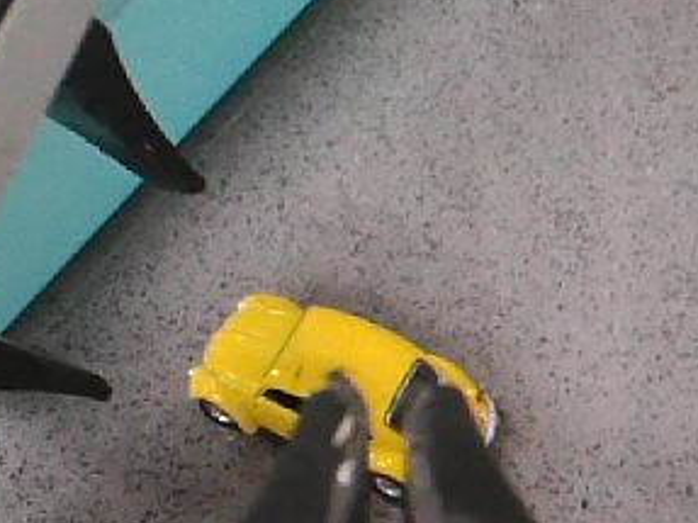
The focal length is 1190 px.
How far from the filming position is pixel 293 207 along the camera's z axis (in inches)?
19.35

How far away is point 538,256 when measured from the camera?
1.491ft

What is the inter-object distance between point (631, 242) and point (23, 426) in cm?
23.6

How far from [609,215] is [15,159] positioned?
28.1 cm

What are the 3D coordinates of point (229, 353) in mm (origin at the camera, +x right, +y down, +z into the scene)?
(-41, 32, 416)

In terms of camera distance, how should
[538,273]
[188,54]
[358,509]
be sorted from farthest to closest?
[188,54] → [538,273] → [358,509]

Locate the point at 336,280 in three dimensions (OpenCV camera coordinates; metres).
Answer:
(-0.005, 0.007, 0.464)

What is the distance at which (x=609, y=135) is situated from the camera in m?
0.486

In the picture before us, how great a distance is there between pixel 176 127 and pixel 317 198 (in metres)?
0.072

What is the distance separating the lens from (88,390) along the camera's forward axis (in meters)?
0.354

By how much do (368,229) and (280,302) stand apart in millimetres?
66

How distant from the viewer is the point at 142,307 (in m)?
0.473

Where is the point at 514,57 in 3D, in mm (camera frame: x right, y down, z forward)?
(74, -91, 524)

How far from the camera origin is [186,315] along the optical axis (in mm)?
467

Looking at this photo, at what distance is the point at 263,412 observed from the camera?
41.0 cm

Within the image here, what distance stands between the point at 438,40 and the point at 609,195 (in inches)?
4.76

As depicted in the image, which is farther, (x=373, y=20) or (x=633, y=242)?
(x=373, y=20)

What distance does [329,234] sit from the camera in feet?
1.572

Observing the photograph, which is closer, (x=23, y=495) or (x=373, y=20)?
(x=23, y=495)

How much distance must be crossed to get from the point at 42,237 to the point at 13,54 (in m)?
0.251

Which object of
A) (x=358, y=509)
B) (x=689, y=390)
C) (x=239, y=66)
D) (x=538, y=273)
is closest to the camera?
(x=358, y=509)

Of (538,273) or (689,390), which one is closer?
(689,390)

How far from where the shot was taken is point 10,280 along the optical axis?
46.2cm
